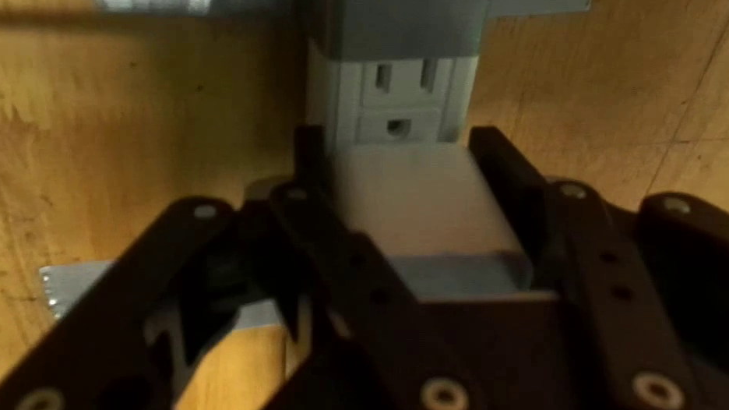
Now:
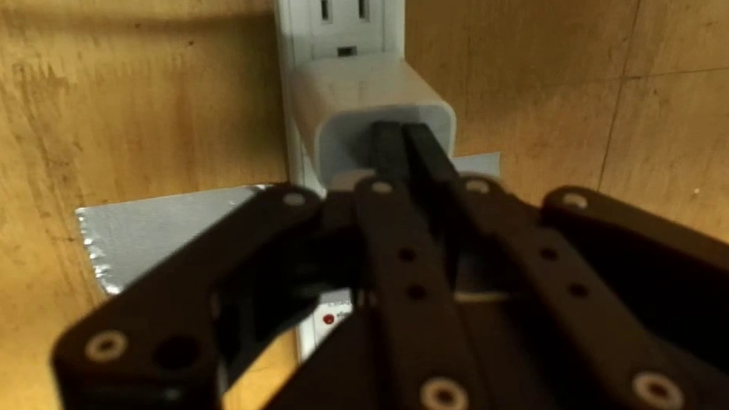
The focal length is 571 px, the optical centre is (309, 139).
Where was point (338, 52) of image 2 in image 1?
[388, 126]
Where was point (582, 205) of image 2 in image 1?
on the gripper
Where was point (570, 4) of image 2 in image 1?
[637, 64]
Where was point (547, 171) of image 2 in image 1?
hidden
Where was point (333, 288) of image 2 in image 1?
on the gripper
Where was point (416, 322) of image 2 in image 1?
on the gripper
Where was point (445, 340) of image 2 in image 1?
on the gripper
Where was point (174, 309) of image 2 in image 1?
on the gripper
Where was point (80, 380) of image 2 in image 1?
on the gripper
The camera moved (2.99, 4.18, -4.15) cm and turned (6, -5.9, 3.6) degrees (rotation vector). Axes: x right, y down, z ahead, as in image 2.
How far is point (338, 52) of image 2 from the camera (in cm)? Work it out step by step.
Match in image 1: (388, 126)
Lens distortion: small
Without the rotation = (388, 126) rotated by (-6, 5.9, -3.6) degrees = (450, 179)
Disparity in y = 179 - 52 = 127 px
Pixels from centre = 179 - 139 = 40 px
Depth = (focal length · move down - pixels from centre · move ahead) / disparity = (571 · 4.18 - 40 · (-4.15)) / 127 = (2386.78 - (-166)) / 127 = 2552.78 / 127 = 20.1 cm
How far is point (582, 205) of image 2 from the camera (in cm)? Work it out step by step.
Match in image 1: it moves with the camera, so can't triangulate
Depth by eye ≈ 12.0 cm
